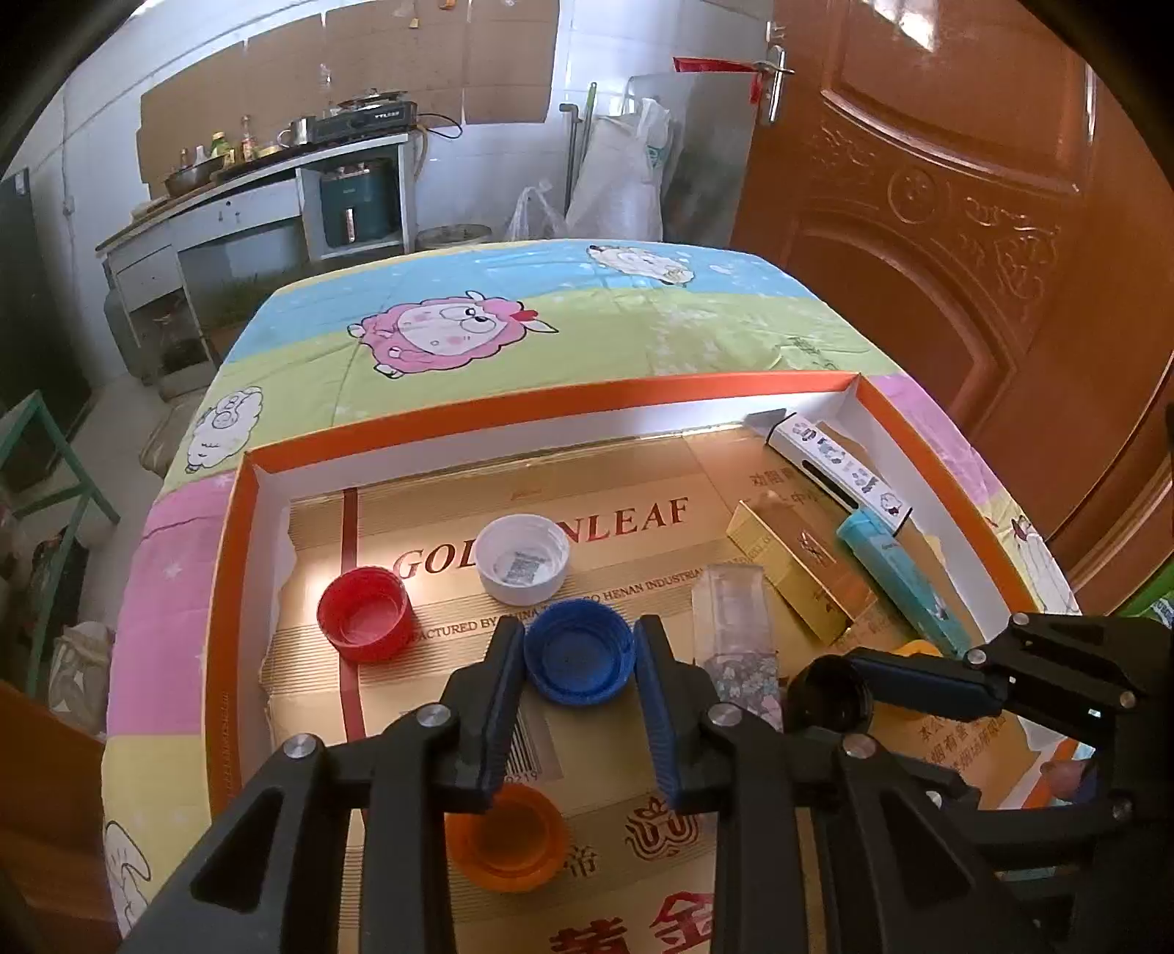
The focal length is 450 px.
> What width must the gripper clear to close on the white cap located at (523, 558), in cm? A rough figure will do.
3 cm
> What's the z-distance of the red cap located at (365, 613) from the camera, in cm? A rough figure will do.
13 cm
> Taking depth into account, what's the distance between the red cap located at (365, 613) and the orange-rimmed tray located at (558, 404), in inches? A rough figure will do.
4 in
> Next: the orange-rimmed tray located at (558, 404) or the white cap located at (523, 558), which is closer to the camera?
The white cap
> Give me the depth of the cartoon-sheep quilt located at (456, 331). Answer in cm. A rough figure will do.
26 cm
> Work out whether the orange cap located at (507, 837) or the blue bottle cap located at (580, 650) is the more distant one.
The blue bottle cap
